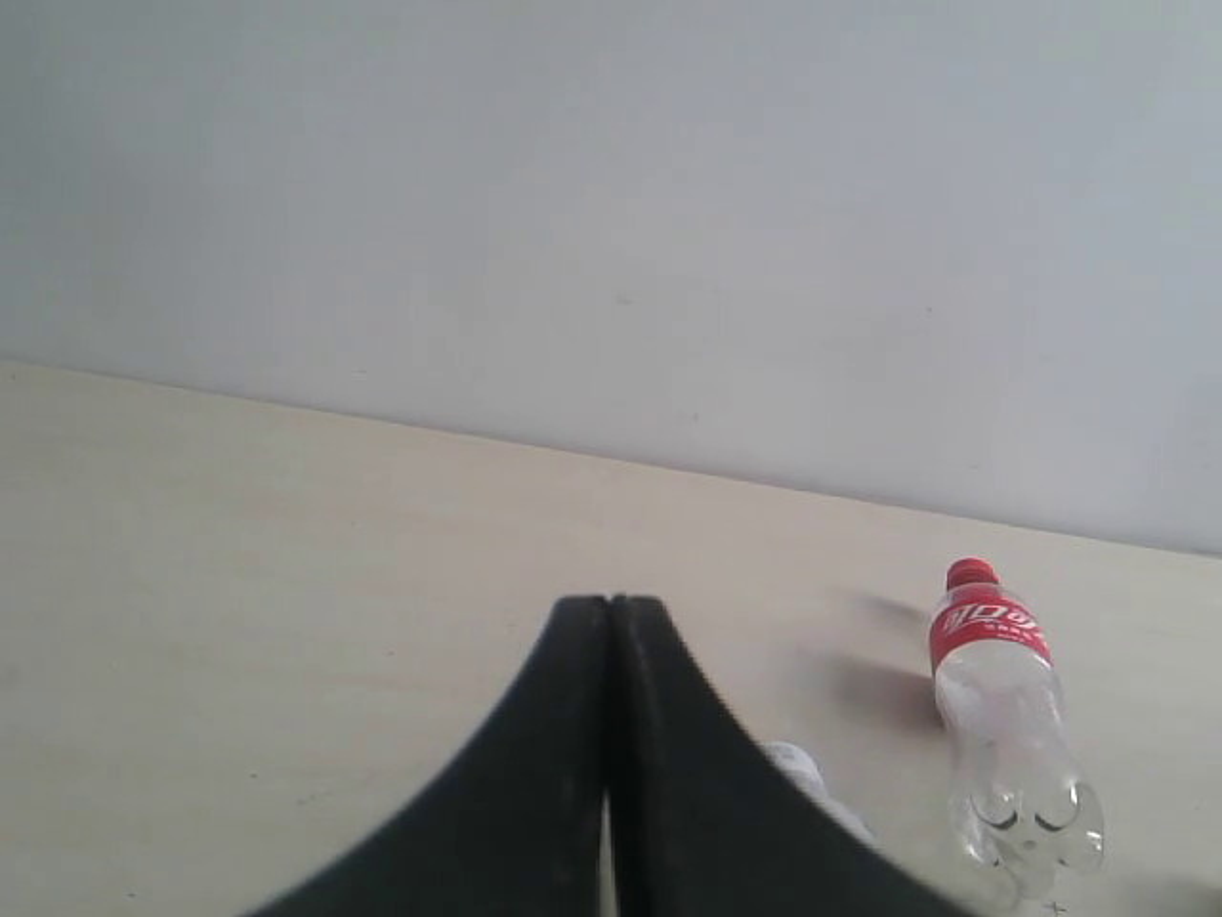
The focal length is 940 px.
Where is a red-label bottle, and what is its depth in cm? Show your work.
Pixel: (1003, 709)
Edges: (951, 745), (1065, 707)
Span in pixels = sqrt((1065 - 951)**2 + (745 - 707)**2) = 120 px
True span ~ 5.1 cm
Depth = focal length * true span / span in pixels = 940 * 5.1 / 120 = 40.0 cm
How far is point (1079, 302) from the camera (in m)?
0.729
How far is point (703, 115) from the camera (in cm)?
63.0
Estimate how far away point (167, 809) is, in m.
0.345
